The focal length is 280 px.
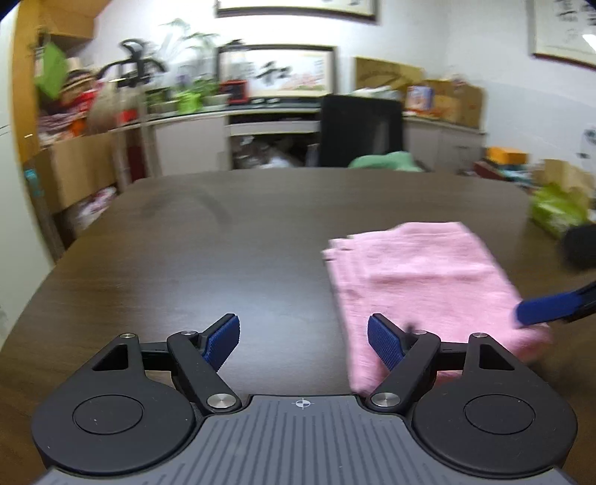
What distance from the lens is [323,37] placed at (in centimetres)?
157.1

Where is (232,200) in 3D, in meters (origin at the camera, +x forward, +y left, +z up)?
(0.402, 0.107, 0.077)

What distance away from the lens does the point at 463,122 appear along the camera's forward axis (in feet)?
4.976

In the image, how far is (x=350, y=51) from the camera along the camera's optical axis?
1.641m

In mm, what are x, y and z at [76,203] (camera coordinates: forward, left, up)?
(1062, 1179, 251)

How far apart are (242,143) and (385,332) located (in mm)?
1497

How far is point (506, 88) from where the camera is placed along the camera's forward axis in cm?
119.5

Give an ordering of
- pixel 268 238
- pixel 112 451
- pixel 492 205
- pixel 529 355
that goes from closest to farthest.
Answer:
pixel 112 451 < pixel 529 355 < pixel 268 238 < pixel 492 205

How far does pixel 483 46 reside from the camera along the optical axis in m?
1.239

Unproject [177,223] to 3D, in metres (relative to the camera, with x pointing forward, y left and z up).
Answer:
(0.342, 0.168, 0.038)

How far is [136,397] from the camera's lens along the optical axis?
55 mm

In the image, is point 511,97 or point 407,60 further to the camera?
point 407,60

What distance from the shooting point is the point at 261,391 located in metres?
0.157

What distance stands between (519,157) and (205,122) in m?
1.708

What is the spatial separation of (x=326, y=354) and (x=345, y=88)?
206.9cm

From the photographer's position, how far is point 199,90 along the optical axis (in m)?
1.314

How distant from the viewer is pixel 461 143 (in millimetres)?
1512

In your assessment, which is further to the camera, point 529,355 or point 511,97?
point 511,97

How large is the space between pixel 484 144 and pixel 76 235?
8.599 feet

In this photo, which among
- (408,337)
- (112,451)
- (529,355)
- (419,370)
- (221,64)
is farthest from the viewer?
(221,64)

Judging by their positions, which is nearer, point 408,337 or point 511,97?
point 408,337

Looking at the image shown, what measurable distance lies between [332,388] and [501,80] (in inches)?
80.24

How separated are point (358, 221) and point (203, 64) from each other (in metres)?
1.886
